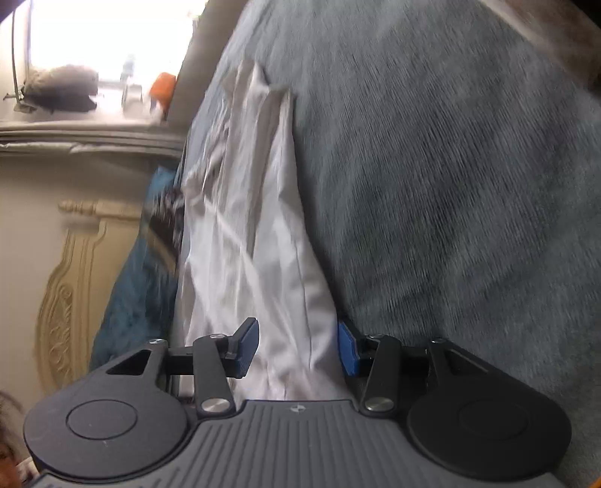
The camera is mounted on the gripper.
How far away does the white shirt at x=255, y=240 sit from the point where this was shot?
A) 220mm B) 142mm
Answer:
A
What's the z-distance of the surface at x=197, y=231 from the camera?
A) 932mm B) 482mm
Answer:
B
Work out which of the surface at x=237, y=250 and the surface at x=220, y=251 is closer to the camera.
A) the surface at x=220, y=251 B) the surface at x=237, y=250
Answer:
B
the depth at the surface at x=318, y=75?
A) 50mm B) 91mm C) 27mm D) 168mm
Answer:
D
Guess how far the surface at x=484, y=334 is from the lens.
A) 69mm B) 18mm C) 35mm
Answer:
A
please estimate depth for the surface at x=281, y=33
A) 698mm B) 248mm C) 350mm D) 494mm
Answer:
B
